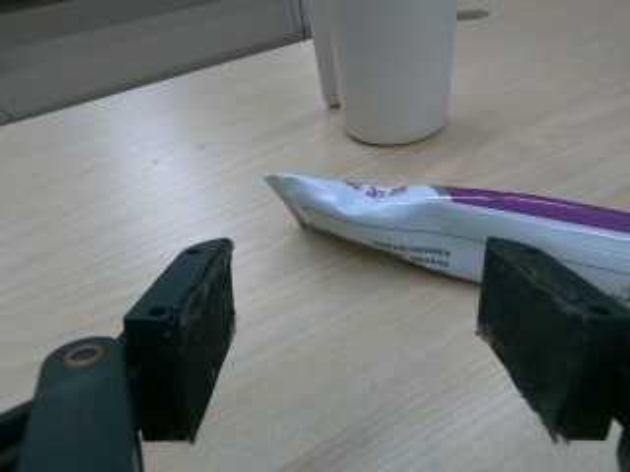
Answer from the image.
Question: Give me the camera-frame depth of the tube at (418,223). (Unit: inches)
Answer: 6.4

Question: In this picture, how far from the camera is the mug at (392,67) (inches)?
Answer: 9.2

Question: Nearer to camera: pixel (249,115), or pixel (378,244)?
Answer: pixel (378,244)

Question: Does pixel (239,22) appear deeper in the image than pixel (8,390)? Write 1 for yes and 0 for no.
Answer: 1

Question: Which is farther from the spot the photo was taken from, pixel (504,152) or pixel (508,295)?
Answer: pixel (504,152)

